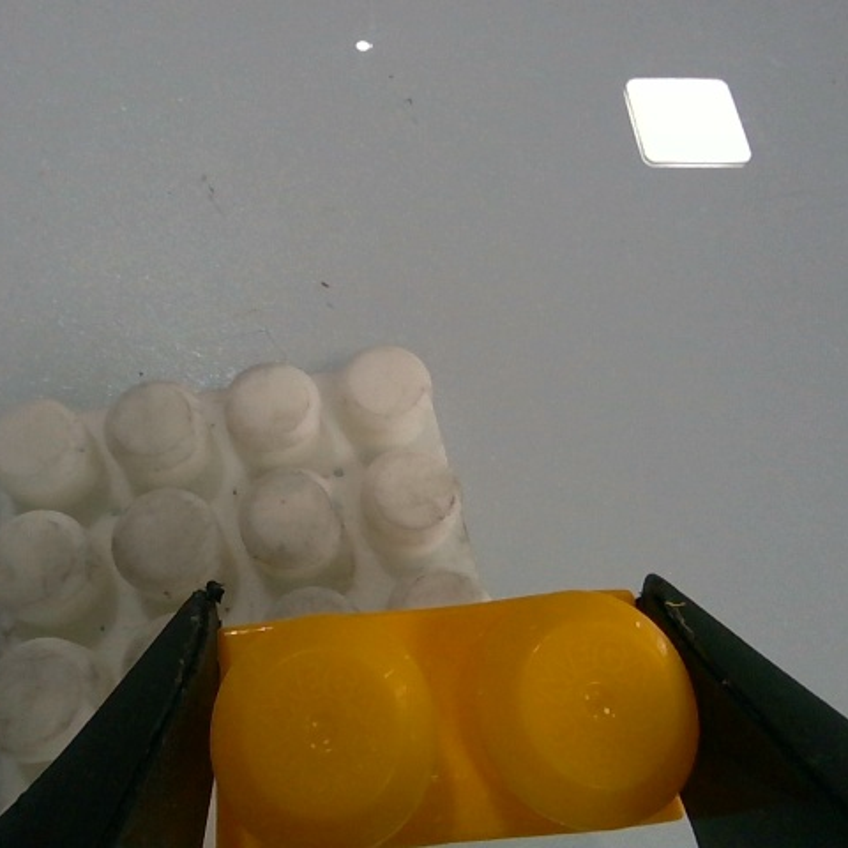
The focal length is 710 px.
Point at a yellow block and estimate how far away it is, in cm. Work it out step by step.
Position in the image: (525, 716)
Edge pixels: (212, 744), (693, 701)
Size in the image = √((693 - 212)² + (744 - 701)²) = 483 px
True size ≈ 5.2 cm
Depth = focal length · true size / size in the image = 710 · 5.2 / 483 = 7.6 cm
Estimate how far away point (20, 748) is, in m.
0.14
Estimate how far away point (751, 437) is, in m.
0.21
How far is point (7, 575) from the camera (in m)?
0.16
